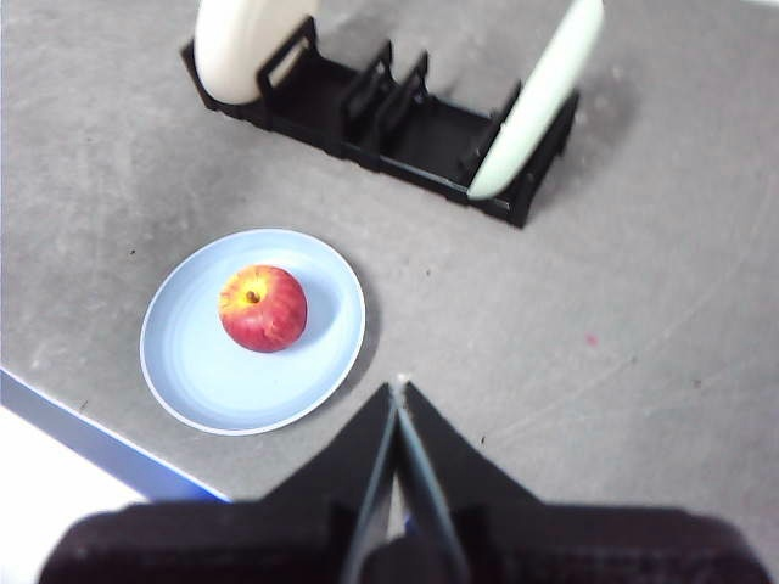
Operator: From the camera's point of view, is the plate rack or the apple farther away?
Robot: The plate rack
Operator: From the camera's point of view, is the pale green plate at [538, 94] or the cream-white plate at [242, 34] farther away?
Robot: The cream-white plate
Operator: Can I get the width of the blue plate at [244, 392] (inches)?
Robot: 7.9 inches
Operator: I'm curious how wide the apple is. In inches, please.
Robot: 2.8 inches
